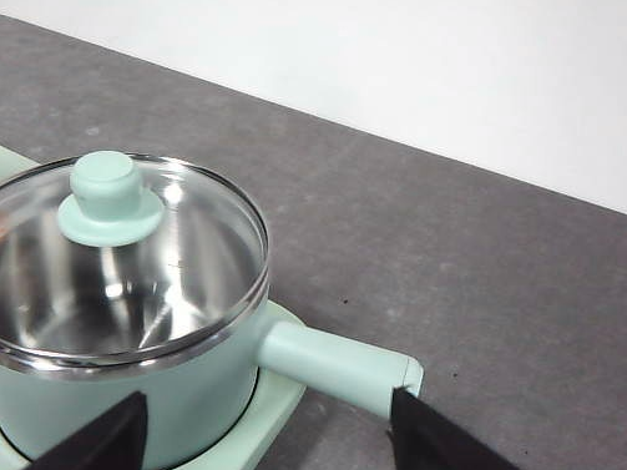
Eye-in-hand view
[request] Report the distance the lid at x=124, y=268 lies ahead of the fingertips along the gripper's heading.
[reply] about 13.8 cm
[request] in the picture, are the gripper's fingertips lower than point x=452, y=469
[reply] no
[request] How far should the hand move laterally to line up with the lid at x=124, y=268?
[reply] 6.7 cm left
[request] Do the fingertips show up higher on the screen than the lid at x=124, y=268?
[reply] no
